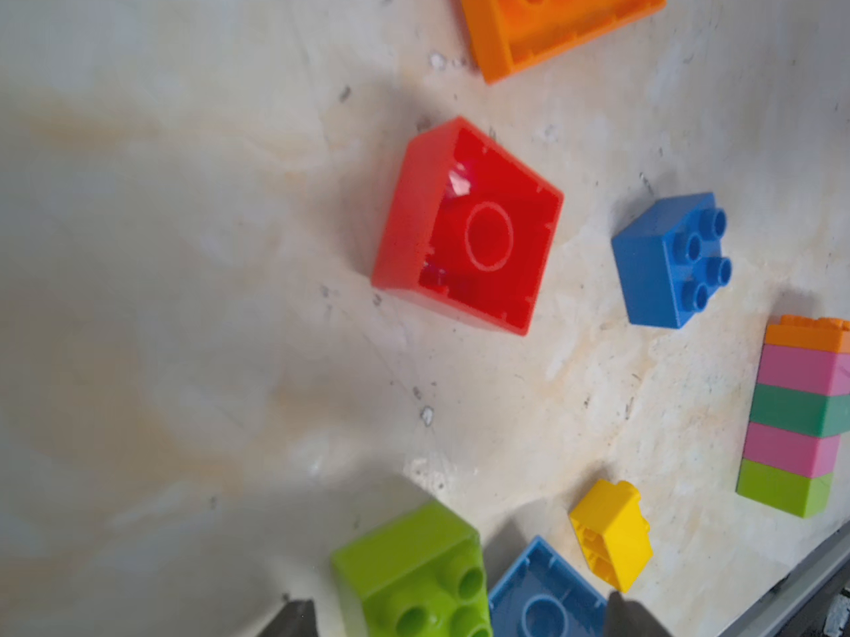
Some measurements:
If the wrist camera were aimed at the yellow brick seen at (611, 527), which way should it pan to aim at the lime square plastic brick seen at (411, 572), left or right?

Left

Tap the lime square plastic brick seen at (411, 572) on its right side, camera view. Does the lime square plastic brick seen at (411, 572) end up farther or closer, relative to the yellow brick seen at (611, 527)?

Farther

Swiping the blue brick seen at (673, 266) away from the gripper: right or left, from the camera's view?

Right

